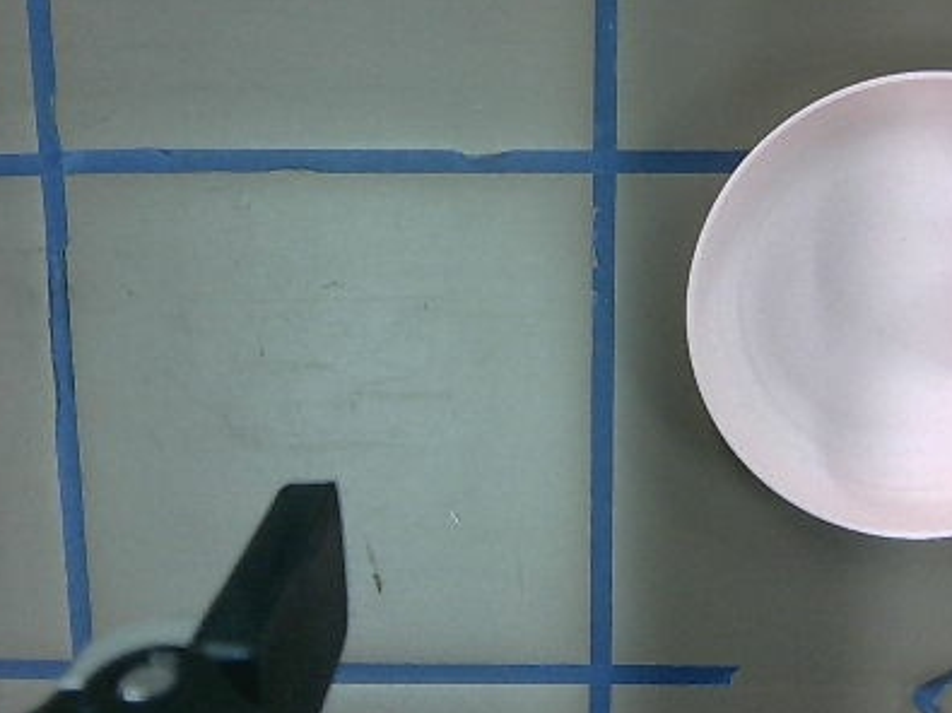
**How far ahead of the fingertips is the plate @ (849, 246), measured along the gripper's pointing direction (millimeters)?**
323 mm

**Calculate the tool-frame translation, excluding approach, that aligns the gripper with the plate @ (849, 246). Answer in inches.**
right by 3.5 in, down by 1.3 in

